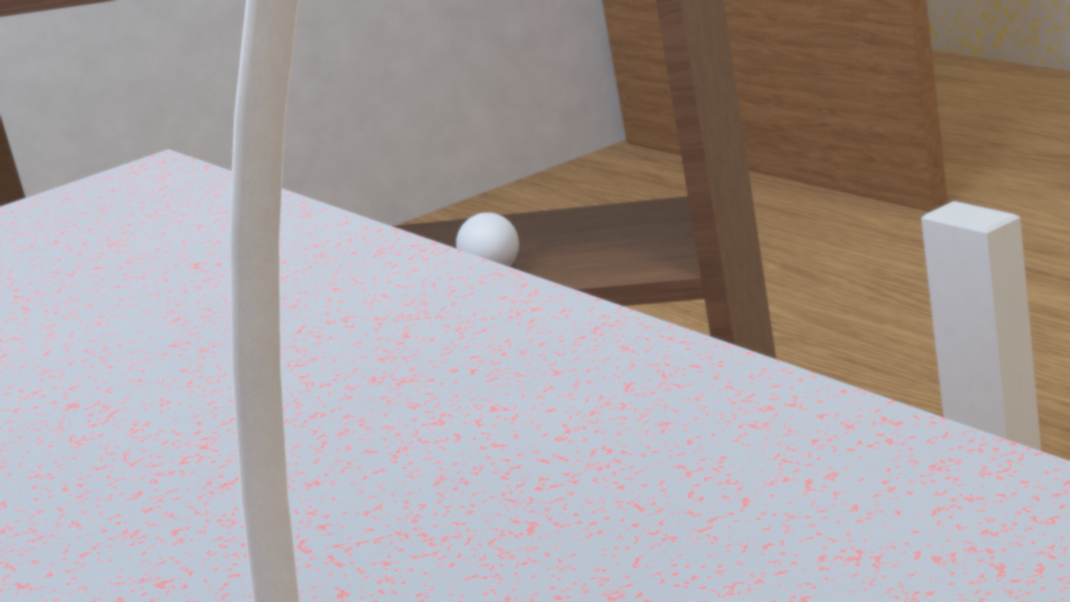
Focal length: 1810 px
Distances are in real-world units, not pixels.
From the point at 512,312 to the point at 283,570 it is 45.1 cm.
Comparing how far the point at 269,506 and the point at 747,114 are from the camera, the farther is the point at 747,114.
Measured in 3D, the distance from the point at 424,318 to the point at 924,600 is 32.0 cm.
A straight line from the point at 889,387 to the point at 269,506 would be 219.4 cm long.
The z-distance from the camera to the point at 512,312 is 76.0 cm.
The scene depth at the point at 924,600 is 50.4 cm.
